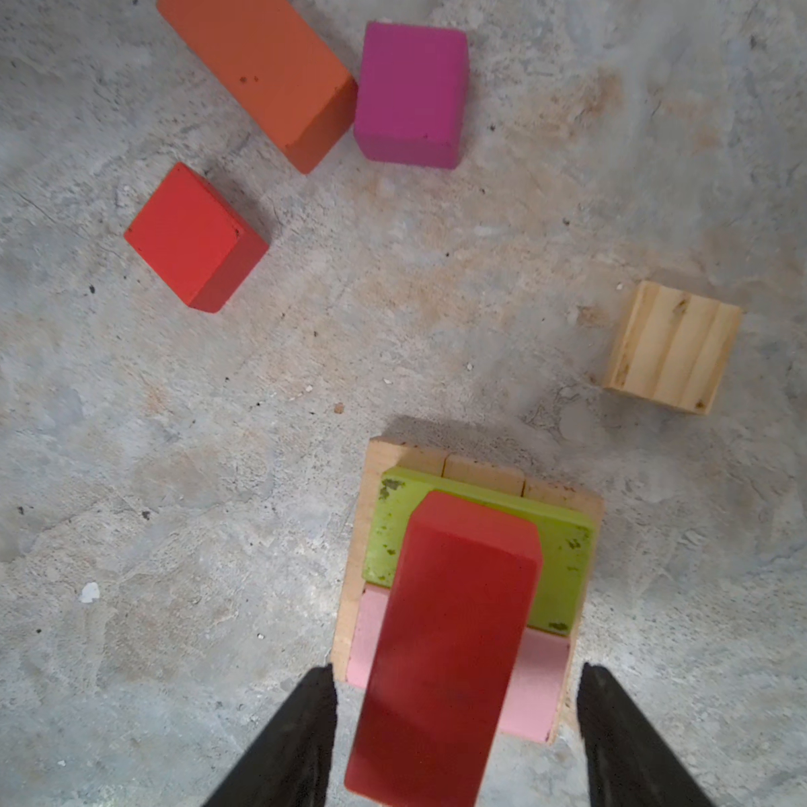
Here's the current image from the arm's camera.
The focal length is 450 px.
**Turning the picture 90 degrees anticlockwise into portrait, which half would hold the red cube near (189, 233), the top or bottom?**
bottom

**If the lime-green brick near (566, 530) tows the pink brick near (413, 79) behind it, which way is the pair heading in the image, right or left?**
right

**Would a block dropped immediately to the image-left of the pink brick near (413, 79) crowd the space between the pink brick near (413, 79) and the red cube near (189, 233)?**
yes

